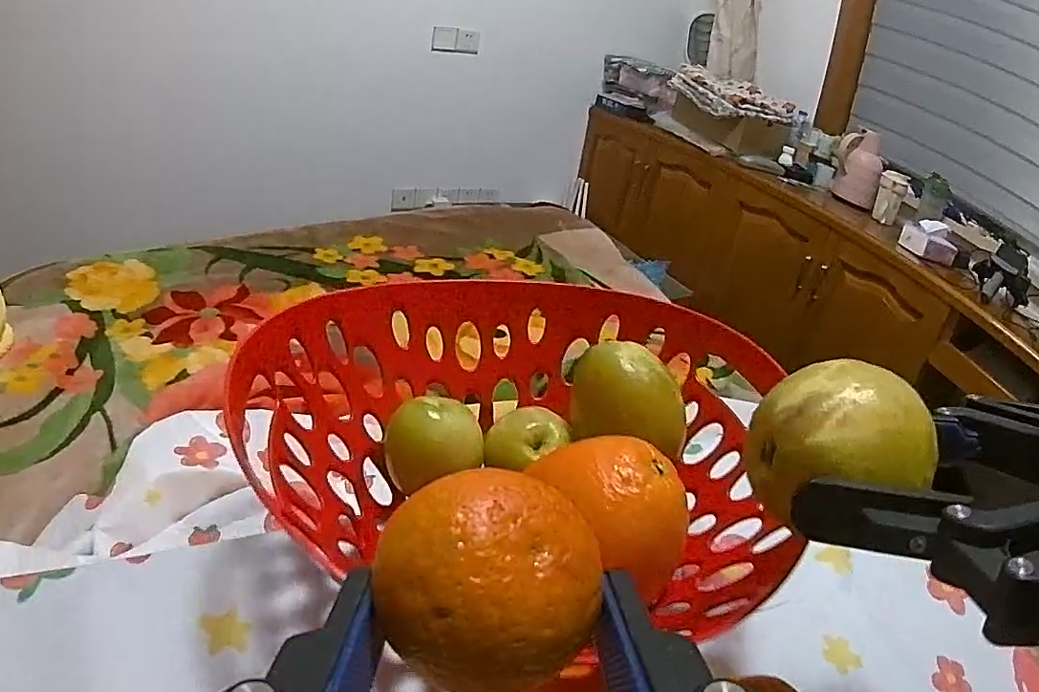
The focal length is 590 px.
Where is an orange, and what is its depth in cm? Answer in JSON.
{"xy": [486, 566], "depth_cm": 9.9}
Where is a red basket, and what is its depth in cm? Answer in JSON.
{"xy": [332, 363], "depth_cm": 27.4}
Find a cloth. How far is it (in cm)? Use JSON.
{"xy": [151, 596], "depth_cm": 22.9}
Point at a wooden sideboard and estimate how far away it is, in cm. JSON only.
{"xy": [777, 260], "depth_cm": 144.1}
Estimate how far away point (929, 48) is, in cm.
113.1
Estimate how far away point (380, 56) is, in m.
1.610
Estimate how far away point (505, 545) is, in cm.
10.1
